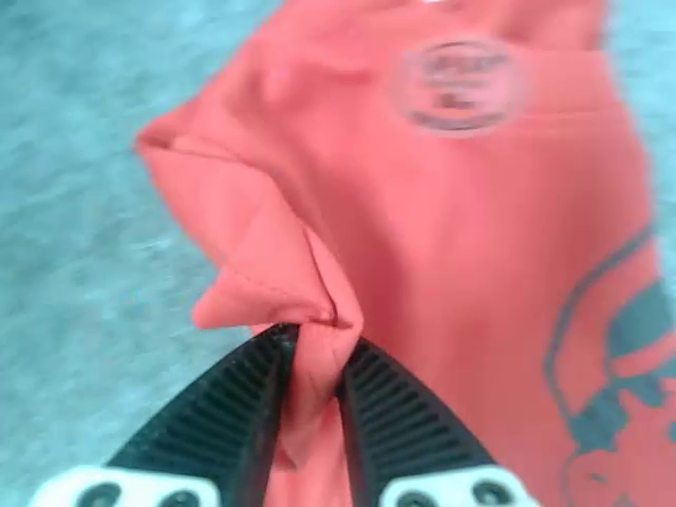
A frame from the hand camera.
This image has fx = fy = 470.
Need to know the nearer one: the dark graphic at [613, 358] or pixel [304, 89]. That would be pixel [304, 89].
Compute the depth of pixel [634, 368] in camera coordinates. About 16.0 cm from the camera.
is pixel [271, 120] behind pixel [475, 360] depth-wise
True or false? False
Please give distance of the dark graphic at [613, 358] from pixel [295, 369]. They're about 10.9 cm apart.
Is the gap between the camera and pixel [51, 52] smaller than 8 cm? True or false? False
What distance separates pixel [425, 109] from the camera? Around 13.8 cm.
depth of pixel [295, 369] It's about 12.0 cm away.
